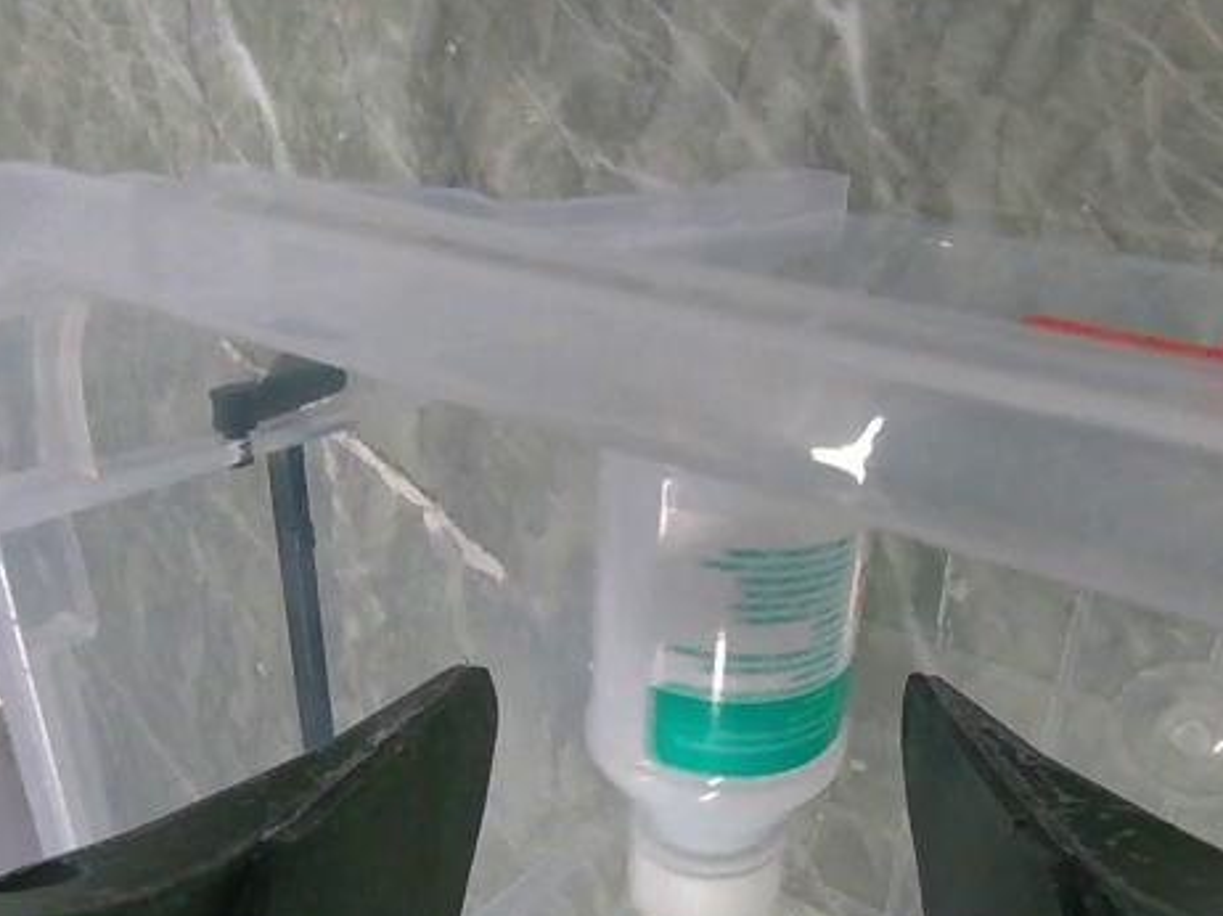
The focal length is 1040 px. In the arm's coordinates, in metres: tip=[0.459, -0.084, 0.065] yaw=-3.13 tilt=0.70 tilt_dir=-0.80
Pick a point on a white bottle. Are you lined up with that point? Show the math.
White bottle: at (726, 589)
Spot straight below the gripper: (794, 668)
Gap right in the image ≈ -0.009 m
Gap up in the image ≈ 0.013 m
Image right, in the arm's axes = (cos(yaw), sin(yaw)) = (cos(-3.13), sin(-3.13)) = (-1.000, -0.012)
Image up, in the arm's axes = (-sin(yaw), cos(yaw)) = (0.012, -1.000)
Move = gap right × image right + gap up × image up = -0.009 × (-1.000, -0.012) + 0.013 × (0.012, -1.000) = (0.009, -0.013) m
Target = tip + move = (0.459, -0.084) + (0.009, -0.013) = (0.468, -0.097) m
Distance to move = √(0.009² + (-0.013)²) = 0.016 m
Lined up (within 0.02 m)? 0.016 < 0.02, so yes
